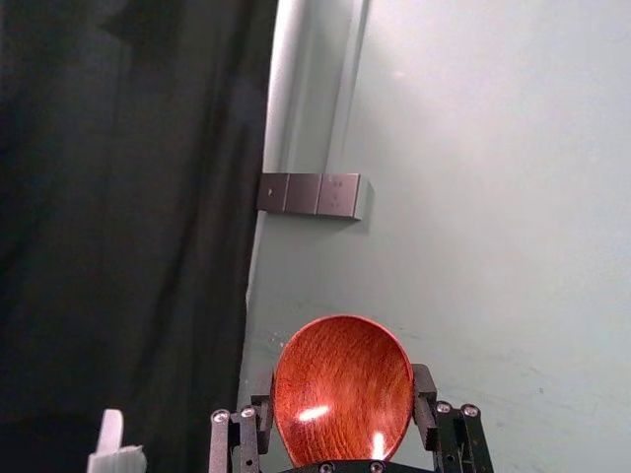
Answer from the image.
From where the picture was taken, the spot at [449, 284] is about 66.6 centimeters away.
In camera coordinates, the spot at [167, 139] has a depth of 80.0 centimeters.
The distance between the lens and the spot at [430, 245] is 69.2 centimeters.
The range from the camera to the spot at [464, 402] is 63.1 centimeters.
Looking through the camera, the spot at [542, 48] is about 61.3 centimeters away.
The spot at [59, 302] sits 72.1 centimeters from the camera.
